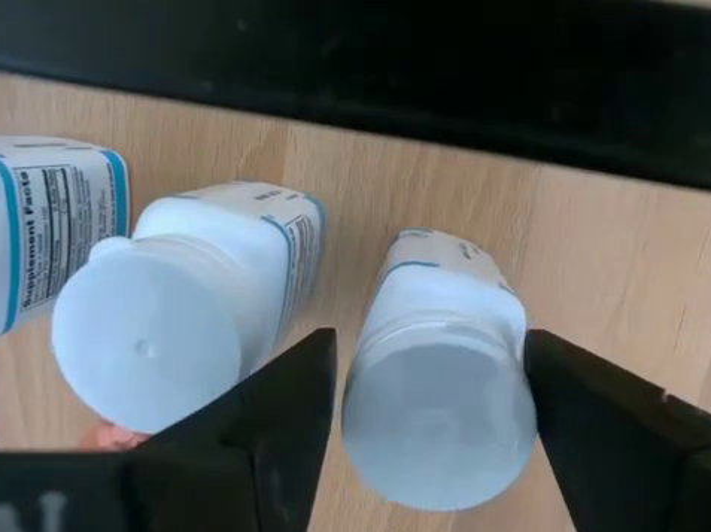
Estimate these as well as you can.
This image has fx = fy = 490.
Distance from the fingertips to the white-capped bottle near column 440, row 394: 2.0 cm.
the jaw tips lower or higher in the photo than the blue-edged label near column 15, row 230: Lower.
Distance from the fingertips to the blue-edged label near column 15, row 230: 10.9 cm.
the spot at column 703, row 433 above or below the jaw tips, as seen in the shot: Below.
